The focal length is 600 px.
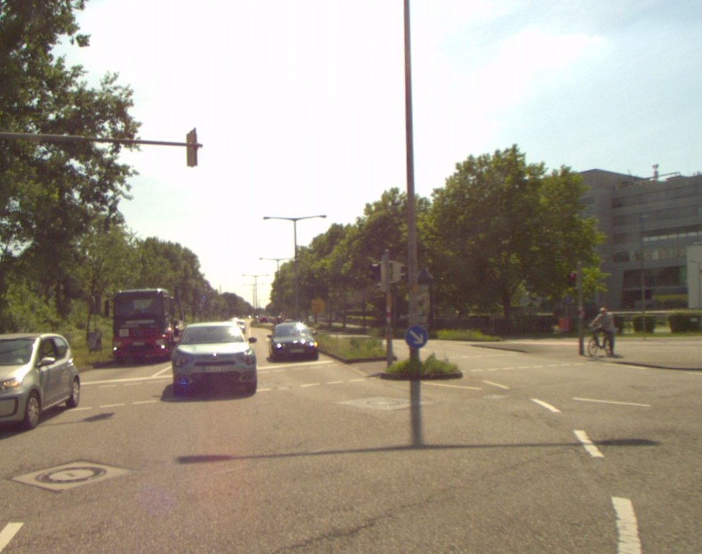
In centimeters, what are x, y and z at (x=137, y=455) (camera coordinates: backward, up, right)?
(-696, -223, -269)

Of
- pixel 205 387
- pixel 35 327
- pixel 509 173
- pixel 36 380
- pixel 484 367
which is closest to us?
pixel 36 380

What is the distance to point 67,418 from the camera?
9686 mm

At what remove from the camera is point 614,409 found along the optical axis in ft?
37.0

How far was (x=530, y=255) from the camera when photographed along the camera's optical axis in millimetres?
52292

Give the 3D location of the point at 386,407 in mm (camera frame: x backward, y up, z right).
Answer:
(-11363, -2419, 510)

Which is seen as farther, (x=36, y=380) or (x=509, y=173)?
(x=509, y=173)

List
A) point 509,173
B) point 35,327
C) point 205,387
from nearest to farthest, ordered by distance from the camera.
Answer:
point 205,387, point 35,327, point 509,173

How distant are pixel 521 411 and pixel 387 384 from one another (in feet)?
14.3

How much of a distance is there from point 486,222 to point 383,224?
26.9 ft

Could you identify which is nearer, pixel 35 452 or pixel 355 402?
pixel 35 452

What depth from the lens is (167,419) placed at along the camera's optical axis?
9.82 metres

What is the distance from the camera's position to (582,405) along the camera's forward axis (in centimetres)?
1160

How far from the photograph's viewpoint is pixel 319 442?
8.02 meters

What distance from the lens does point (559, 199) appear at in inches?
2129

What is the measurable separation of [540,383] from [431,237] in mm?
38772

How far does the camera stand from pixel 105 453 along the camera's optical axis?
6.95m

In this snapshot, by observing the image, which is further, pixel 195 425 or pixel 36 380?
pixel 195 425

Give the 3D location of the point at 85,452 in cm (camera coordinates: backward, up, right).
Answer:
(-696, -225, -342)

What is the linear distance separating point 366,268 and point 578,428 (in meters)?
47.8

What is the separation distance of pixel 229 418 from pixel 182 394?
235 cm

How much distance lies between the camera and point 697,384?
15.9 m

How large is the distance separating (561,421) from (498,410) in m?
1.23
